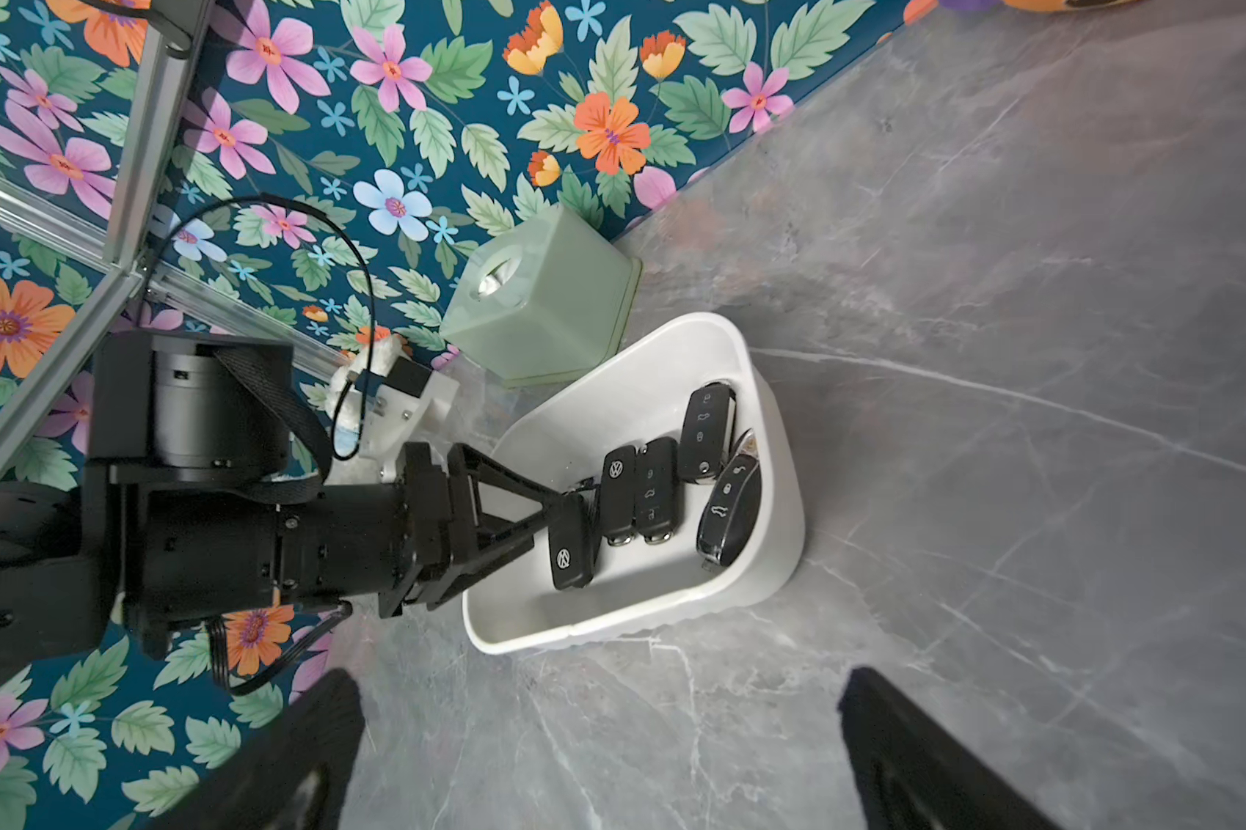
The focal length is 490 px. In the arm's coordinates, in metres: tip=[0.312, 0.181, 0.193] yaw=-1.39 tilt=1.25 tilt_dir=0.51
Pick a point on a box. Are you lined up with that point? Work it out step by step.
Box: at (782, 475)
Where the gripper would land if it went straight down: (913, 764)
Gap right in the picture ≈ -0.003 m
Gap up in the picture ≈ 0.106 m
Picture right, in the arm's axes = (cos(yaw), sin(yaw)) = (cos(-1.39), sin(-1.39)) = (0.180, -0.984)
Picture up, in the arm's axes = (-sin(yaw), cos(yaw)) = (0.984, 0.180)
Move = gap right × picture right + gap up × picture up = -0.003 × (0.180, -0.984) + 0.106 × (0.984, 0.180) = (0.104, 0.022) m
Goal = tip + move = (0.312, 0.181) + (0.104, 0.022) = (0.416, 0.203) m
Distance to move = √(0.104² + 0.022²) = 0.106 m
Lined up (within 0.02 m)? 0.106 ≥ 0.02, so no
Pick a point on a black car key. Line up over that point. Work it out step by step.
Black car key: at (569, 541)
Where the gripper would land if it went straight down: (913, 764)
Gap right in the picture ≈ -0.165 m
Gap up in the picture ≈ 0.130 m
Picture right, in the arm's axes = (cos(yaw), sin(yaw)) = (cos(-1.39), sin(-1.39)) = (0.180, -0.984)
Picture up, in the arm's axes = (-sin(yaw), cos(yaw)) = (0.984, 0.180)
Move = gap right × picture right + gap up × picture up = -0.165 × (0.180, -0.984) + 0.130 × (0.984, 0.180) = (0.098, 0.186) m
Goal = tip + move = (0.312, 0.181) + (0.098, 0.186) = (0.410, 0.367) m
Distance to move = √(0.098² + 0.186²) = 0.210 m
Lined up before the move (within 0.02 m)? 0.210 ≥ 0.02, so no
